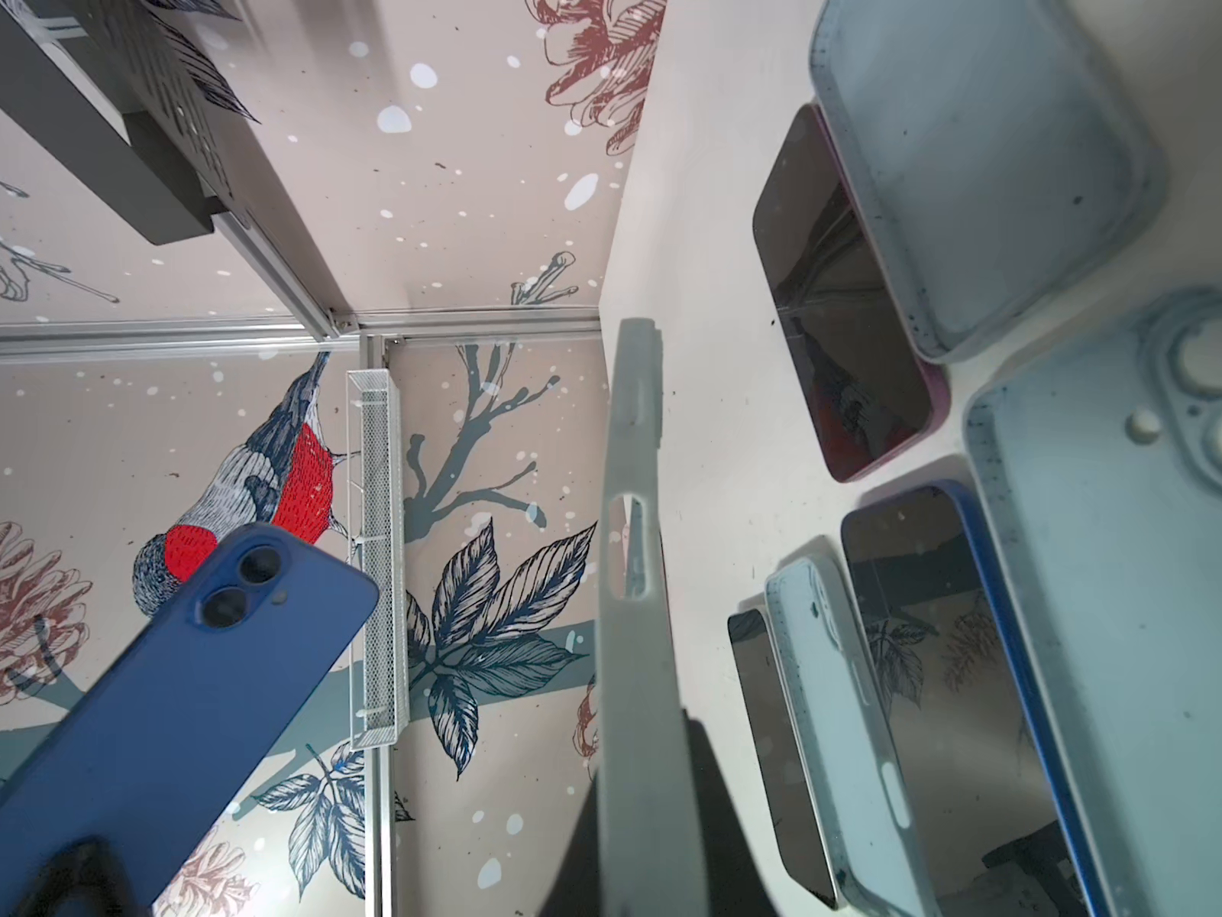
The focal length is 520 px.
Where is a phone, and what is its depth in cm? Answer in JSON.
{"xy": [164, 698], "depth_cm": 19.5}
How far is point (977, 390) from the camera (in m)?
0.166
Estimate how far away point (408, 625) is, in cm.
74.7
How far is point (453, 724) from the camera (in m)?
0.732
